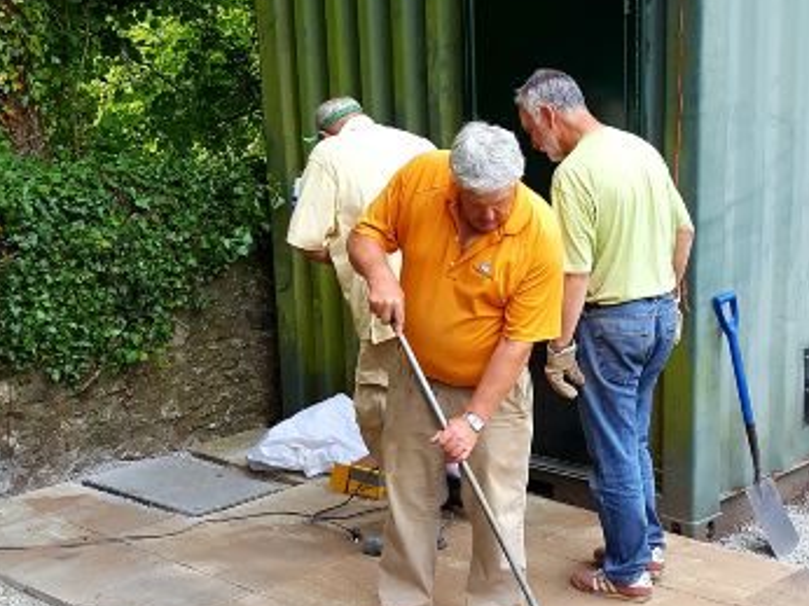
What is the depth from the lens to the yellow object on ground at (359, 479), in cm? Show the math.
Edge pixels: (329, 476), (383, 484)
Physical size parallel to the image plane ≈ 25.5 cm
Size in pixels = √((383 − 329)² + (484 − 476)²) = 55 px
Focal length ≈ 1330 px
Depth = focal length × physical size ÷ size in pixels = 1330 × 25.5 ÷ 55 = 616.6 cm
